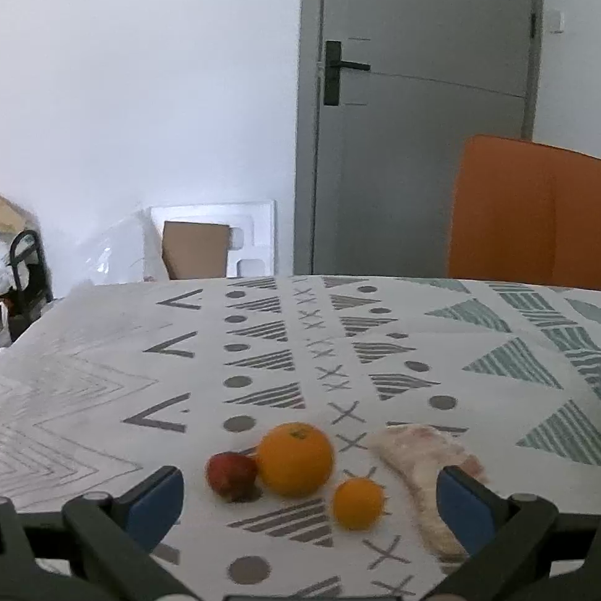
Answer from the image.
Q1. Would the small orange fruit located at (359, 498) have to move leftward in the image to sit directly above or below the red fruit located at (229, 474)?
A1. Yes.

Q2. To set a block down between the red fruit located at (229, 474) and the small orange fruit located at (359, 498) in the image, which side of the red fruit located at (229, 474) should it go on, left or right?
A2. Right.

